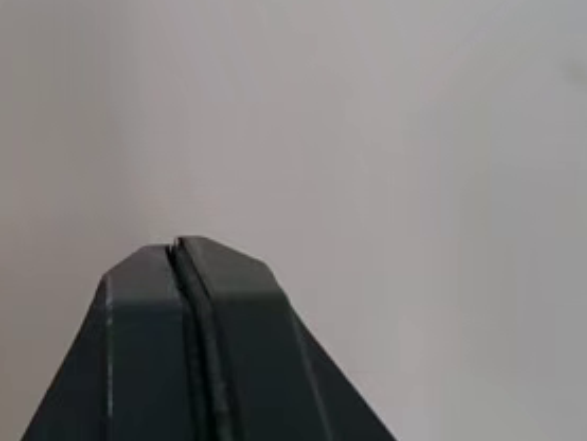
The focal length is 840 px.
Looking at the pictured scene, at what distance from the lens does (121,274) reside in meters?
0.077

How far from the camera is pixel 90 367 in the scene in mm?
66

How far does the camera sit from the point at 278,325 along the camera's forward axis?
70 millimetres

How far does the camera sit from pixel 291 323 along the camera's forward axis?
2.79 inches

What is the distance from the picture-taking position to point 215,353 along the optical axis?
6.7cm

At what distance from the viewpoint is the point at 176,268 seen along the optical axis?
80mm

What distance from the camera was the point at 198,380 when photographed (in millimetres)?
66

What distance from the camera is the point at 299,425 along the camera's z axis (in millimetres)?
63

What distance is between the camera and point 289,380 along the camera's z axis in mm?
66
